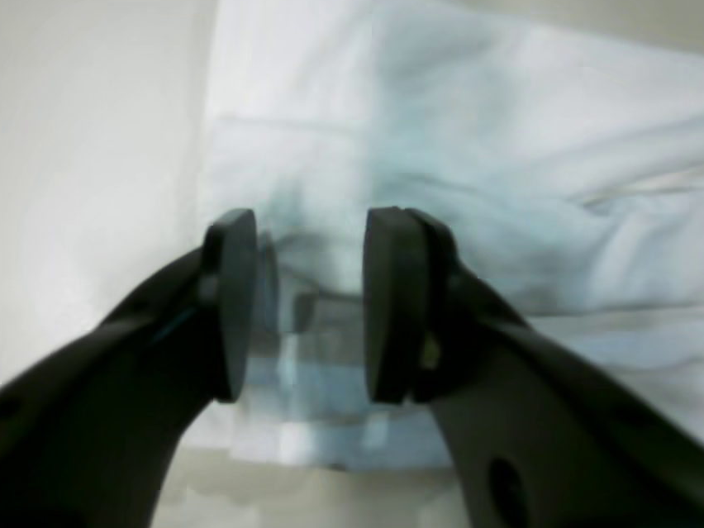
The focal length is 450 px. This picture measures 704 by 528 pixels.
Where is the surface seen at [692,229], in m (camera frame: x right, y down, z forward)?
(0.132, -0.014, 0.182)

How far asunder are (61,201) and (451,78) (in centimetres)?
15.3

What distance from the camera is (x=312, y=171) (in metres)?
0.16

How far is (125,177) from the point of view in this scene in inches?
6.30

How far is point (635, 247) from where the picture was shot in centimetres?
17.5

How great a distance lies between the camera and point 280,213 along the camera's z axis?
6.36 inches

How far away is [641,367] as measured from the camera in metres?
0.18

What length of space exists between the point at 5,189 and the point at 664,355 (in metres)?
0.25

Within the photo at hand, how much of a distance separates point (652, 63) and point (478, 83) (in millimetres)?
76

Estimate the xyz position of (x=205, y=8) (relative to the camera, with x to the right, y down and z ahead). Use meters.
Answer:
(-0.052, -0.091, 0.157)

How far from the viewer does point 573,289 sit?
0.17 meters

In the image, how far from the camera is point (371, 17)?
0.17 metres

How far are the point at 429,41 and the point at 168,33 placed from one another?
0.312ft

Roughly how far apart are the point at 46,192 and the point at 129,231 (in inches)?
1.24

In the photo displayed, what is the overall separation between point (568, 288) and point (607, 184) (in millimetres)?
46

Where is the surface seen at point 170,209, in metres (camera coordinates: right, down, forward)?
(-0.067, -0.020, 0.163)

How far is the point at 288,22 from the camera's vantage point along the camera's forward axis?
16.0 centimetres

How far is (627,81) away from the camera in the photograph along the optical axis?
7.32 inches
